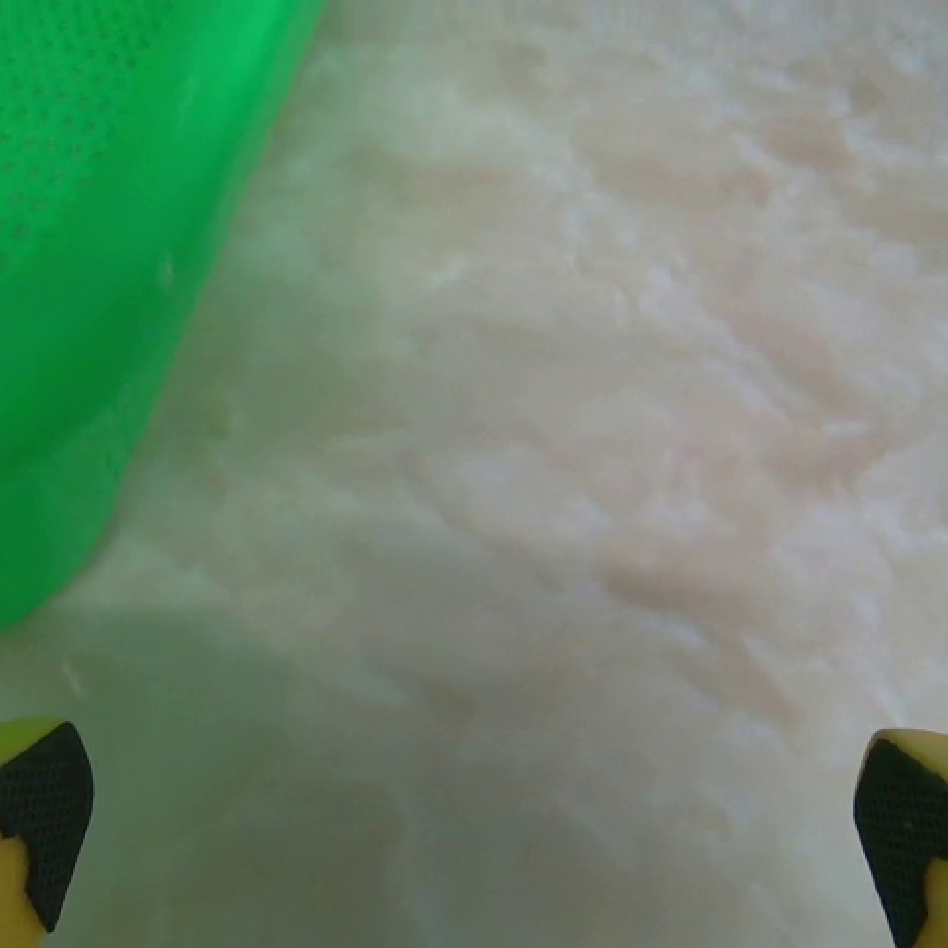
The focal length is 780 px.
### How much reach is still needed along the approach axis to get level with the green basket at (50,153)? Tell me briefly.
About 6.5 inches.

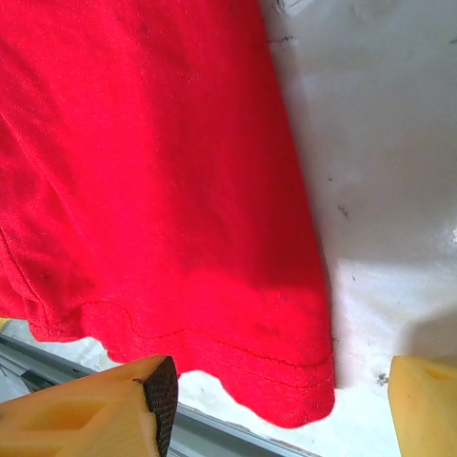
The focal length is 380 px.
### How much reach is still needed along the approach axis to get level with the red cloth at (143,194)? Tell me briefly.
About 1.6 inches.

